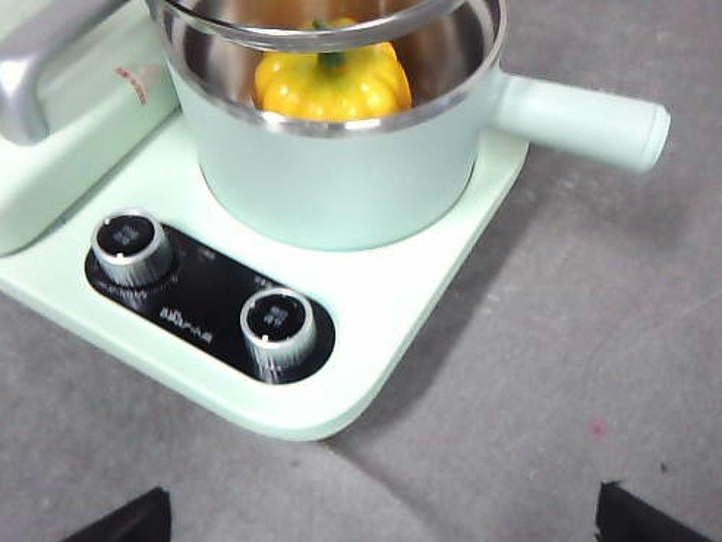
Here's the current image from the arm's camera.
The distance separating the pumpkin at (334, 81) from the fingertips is 26.1 centimeters.
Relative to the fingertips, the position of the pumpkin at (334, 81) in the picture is higher.
